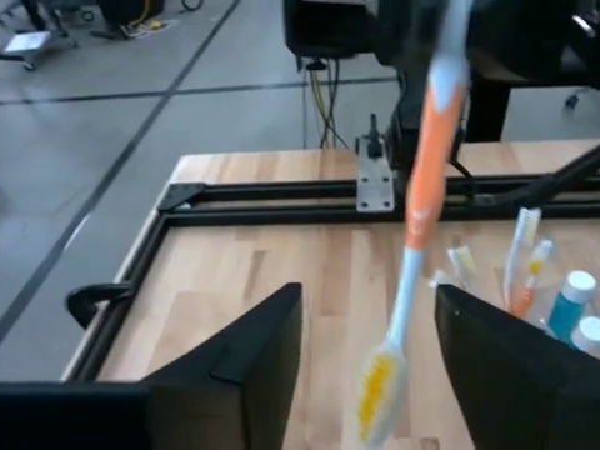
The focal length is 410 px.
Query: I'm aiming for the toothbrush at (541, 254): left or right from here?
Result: right
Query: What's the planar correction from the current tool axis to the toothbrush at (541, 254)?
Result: right 13.1 centimeters, then down 5.4 centimeters
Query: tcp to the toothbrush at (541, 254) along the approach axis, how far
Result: 15.5 centimeters
